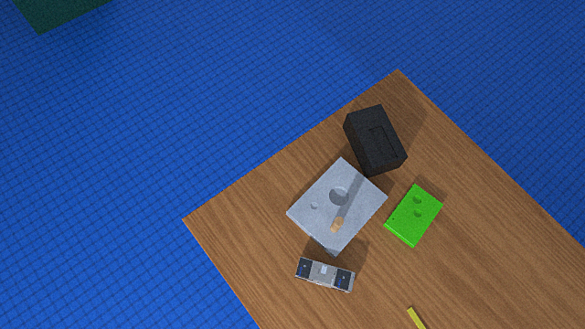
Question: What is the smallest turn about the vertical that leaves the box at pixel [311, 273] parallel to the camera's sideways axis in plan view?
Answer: about 15°

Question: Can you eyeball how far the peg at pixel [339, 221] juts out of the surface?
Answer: about 5 cm

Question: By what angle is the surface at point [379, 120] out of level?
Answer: about 0°

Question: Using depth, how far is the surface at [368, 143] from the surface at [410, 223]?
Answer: about 18 cm

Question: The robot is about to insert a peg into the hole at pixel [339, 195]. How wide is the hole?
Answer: about 4 cm

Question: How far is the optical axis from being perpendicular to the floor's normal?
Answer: about 67°

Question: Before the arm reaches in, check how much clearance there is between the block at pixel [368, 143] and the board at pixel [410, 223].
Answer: about 5 cm

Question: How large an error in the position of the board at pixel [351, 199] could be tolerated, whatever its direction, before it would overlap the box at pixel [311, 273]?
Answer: about 2 cm

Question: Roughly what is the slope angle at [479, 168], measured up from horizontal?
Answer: about 0°

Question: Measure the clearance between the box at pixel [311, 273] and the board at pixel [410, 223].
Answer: about 12 cm

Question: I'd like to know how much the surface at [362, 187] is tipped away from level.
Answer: about 0°

